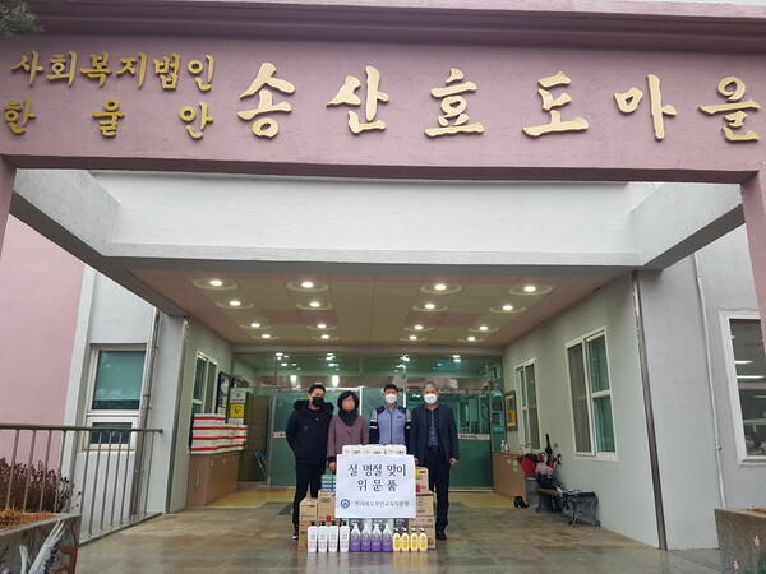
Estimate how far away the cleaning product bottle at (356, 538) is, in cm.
573.1
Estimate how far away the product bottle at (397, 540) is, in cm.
573.5
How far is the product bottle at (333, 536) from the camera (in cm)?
567.8
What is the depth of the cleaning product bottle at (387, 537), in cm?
572.8
